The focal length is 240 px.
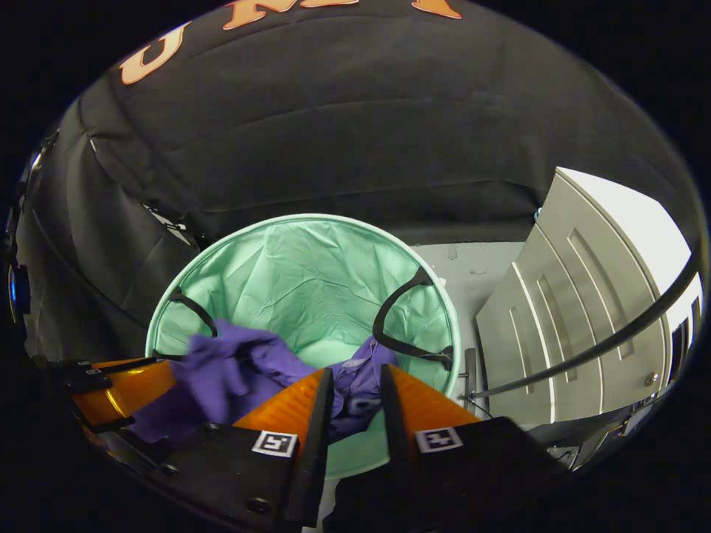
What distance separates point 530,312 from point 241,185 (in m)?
0.98

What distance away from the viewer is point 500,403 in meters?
0.47

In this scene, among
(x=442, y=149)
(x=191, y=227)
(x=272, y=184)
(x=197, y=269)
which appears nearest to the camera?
(x=197, y=269)

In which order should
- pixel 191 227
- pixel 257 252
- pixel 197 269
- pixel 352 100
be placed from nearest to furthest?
1. pixel 197 269
2. pixel 257 252
3. pixel 352 100
4. pixel 191 227

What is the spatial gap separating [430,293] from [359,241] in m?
0.15

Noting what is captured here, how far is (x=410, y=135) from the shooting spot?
0.60m

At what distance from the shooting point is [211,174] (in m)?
0.68

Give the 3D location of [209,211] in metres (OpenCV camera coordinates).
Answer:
(-0.615, -0.269, 0.840)

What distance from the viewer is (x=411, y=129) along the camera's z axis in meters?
0.58

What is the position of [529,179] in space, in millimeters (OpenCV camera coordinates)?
(692, -397, 694)

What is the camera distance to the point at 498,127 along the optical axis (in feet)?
1.74

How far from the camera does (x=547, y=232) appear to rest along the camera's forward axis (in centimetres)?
34.6

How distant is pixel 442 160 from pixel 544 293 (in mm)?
563

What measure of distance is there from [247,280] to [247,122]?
544 mm

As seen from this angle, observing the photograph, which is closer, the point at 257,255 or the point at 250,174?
the point at 257,255

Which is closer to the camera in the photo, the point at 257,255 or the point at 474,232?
the point at 257,255

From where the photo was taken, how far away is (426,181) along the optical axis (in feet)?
2.50

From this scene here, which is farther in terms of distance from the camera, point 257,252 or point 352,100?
point 352,100

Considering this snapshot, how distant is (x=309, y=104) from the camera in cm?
50.2

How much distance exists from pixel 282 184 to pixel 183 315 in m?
0.63

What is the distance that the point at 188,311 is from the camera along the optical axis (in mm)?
293

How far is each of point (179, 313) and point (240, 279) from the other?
0.14 metres

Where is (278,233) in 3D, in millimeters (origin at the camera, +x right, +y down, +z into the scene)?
(-132, -65, 392)
